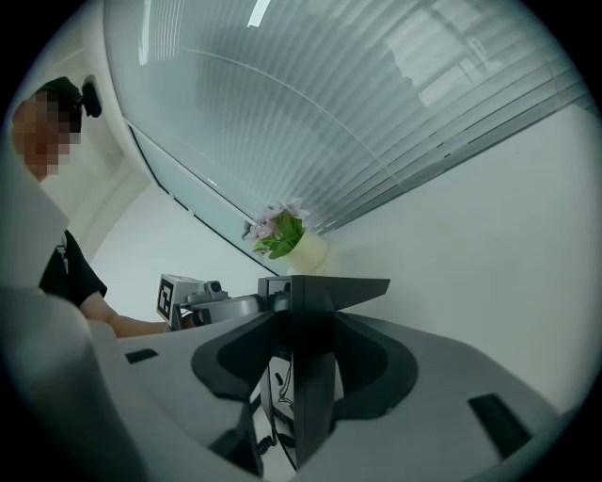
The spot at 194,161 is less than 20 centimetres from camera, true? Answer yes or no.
no

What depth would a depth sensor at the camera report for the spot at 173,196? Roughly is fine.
The spot at 173,196 appears at a camera distance of 119 centimetres.

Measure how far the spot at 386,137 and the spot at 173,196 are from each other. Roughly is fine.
distance from the spot at 386,137 to the spot at 173,196 is roughly 185 centimetres

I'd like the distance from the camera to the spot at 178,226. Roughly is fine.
The camera is separated from the spot at 178,226 by 123 centimetres.

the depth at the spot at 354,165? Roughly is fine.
In this image, the depth of the spot at 354,165 is roughly 27 centimetres.

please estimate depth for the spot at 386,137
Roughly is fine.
The z-distance from the camera to the spot at 386,137 is 19 centimetres.

